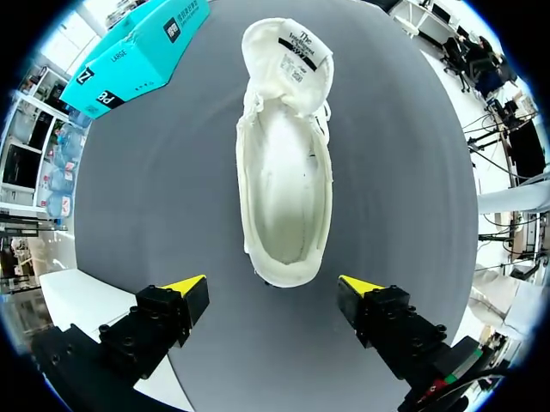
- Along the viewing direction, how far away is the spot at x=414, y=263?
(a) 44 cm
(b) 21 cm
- (b)
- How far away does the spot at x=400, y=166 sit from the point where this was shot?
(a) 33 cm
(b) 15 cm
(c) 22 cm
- (c)
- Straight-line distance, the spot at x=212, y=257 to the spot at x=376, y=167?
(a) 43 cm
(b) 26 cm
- (b)
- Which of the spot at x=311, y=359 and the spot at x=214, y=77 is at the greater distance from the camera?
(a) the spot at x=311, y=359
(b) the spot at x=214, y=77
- (b)
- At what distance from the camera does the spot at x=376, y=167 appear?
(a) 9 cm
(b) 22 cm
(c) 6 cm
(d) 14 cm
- (b)
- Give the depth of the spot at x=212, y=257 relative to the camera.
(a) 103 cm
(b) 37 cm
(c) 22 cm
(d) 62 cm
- (c)
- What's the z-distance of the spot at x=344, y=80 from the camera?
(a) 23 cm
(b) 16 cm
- (a)
